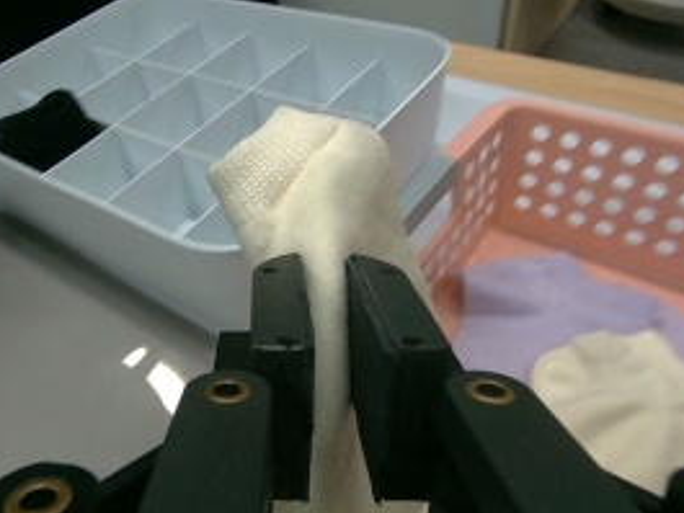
Checking: how far is pixel (556,161) from my camera right now in centimeters?
31.6 cm

What distance separates pixel (543,220) from pixel (556,161) in centimeters?
4.0 cm

Farther one, pixel (354,473) or pixel (360,6)?
pixel (360,6)

Give the depth of pixel (543,220) relative to the camera. Answer in centimeters.
34.2 cm

Depth to pixel (538,380), please. Answer in centimeters.
25.7 cm

Please determine how far apart pixel (569,274) and pixel (354,473) are. Answer in centimeters.
24.3 cm

Estimate, in the real 3D scene, the distance from pixel (538,380) to pixel (360,6). Answer in centimeters.
160.4 cm

What depth does the camera see pixel (569,274) at in centimeters?
31.4 cm

